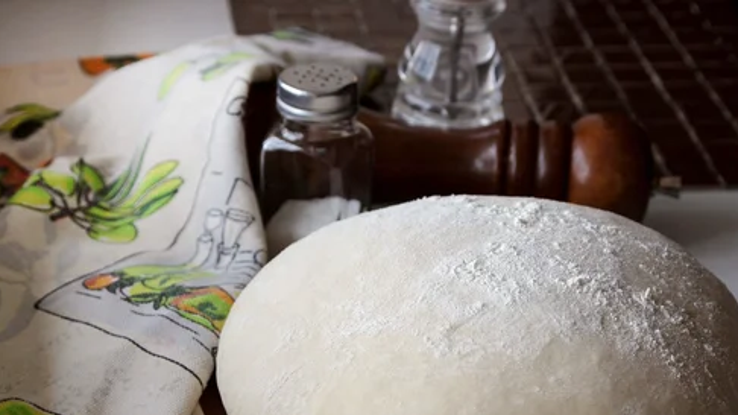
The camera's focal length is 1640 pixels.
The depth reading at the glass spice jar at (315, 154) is 30 inches.
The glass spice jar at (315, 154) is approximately 2 inches in width.
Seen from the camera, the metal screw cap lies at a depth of 28 inches.
